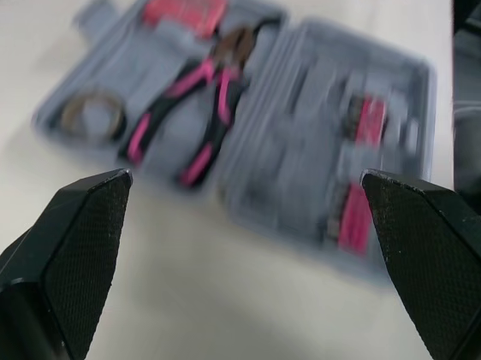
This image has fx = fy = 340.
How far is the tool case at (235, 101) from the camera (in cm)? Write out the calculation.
Real size ≈ 24.9 cm
Opposite edges: (85, 37), (406, 174)
Apparent size = sqrt((406 - 85)^2 + (174 - 37)^2) = 349 px
Depth = focal length * real size / apparent size = 340 * 24.9 / 349 = 24.3 cm
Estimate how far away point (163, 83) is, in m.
0.241
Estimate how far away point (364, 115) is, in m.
0.247
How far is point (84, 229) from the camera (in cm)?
6.8
